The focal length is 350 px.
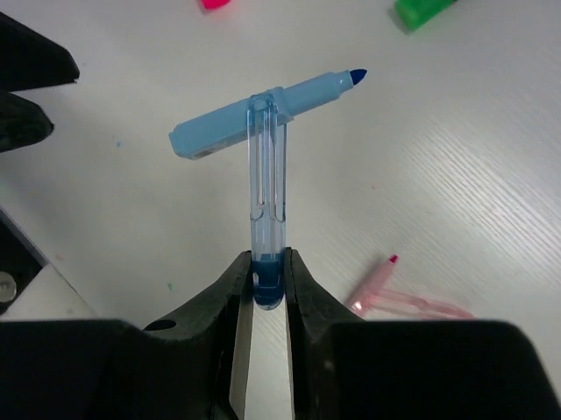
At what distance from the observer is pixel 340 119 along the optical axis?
0.27 metres

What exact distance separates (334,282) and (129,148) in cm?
21.4

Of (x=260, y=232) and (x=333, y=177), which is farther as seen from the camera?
(x=333, y=177)

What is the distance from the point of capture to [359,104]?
0.27m

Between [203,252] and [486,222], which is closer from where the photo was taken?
[486,222]

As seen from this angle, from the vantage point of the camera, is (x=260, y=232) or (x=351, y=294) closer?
(x=260, y=232)

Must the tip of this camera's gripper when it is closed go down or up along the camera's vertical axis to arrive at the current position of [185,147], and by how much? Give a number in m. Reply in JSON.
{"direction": "up", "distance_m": 0.046}

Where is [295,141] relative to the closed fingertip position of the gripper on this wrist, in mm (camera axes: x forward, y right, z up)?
(130, 16, 77)

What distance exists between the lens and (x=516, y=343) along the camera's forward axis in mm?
33

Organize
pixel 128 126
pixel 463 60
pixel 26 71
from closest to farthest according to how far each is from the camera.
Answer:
pixel 26 71, pixel 463 60, pixel 128 126

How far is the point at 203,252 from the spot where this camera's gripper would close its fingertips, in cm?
16.3

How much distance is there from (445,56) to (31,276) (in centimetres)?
40.8

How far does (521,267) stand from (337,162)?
15.6 centimetres

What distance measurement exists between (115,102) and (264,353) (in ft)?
0.84

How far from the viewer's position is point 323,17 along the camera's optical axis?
272 millimetres

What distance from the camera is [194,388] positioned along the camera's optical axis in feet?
0.19

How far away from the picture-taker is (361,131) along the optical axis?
0.27m

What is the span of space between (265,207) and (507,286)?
0.712 ft

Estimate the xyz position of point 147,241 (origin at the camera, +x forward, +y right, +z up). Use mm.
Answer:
(308, -120, -25)

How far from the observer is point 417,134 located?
26.3 centimetres

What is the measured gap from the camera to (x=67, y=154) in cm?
32.0

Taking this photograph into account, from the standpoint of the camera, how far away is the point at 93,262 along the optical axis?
1.047 feet

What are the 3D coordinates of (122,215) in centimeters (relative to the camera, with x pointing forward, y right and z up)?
(31.2, -14.5, -0.3)

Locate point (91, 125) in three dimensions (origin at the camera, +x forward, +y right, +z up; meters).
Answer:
(0.314, -0.174, 0.080)

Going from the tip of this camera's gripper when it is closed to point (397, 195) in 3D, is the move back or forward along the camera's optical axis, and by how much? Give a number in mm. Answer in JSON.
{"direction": "forward", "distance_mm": 118}

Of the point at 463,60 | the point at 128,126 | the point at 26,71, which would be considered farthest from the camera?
the point at 128,126

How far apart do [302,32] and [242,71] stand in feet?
0.19
